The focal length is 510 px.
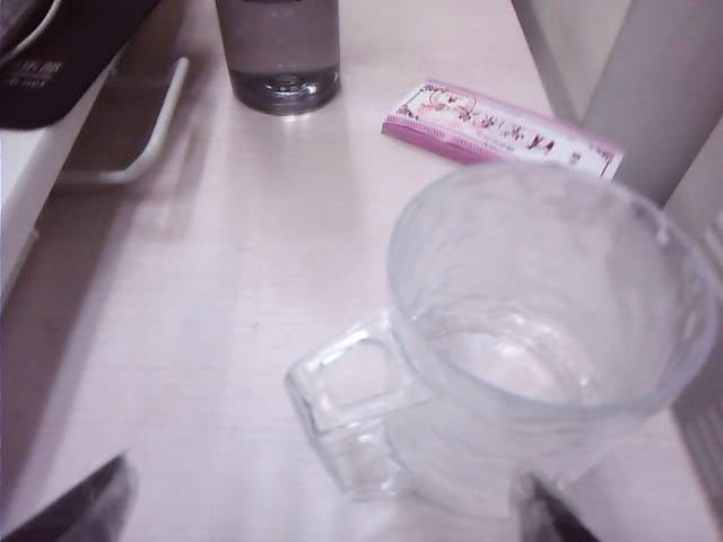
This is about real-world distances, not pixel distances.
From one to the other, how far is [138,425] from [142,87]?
0.22 meters

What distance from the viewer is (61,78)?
9.06 inches

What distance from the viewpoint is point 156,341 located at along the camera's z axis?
212 mm

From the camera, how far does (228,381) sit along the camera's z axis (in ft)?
0.66

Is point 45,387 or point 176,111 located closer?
point 45,387

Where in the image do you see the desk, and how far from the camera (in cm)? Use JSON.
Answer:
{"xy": [203, 339], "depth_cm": 21.4}

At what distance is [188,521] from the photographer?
0.17 m

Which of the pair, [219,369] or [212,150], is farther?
[212,150]

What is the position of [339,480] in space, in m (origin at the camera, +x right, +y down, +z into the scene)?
(-0.011, 0.073, 0.180)

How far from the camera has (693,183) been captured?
0.34 meters

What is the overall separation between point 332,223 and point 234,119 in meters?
0.11

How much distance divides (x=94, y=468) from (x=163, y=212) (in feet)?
0.41

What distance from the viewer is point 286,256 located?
243mm

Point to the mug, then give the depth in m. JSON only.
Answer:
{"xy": [531, 339], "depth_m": 0.207}

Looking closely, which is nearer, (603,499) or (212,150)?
(603,499)

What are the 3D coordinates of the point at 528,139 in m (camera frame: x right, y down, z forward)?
(0.089, -0.076, 0.293)

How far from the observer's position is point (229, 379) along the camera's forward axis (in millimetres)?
202

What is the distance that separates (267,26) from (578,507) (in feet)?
0.85

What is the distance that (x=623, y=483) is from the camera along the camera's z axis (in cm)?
18.1
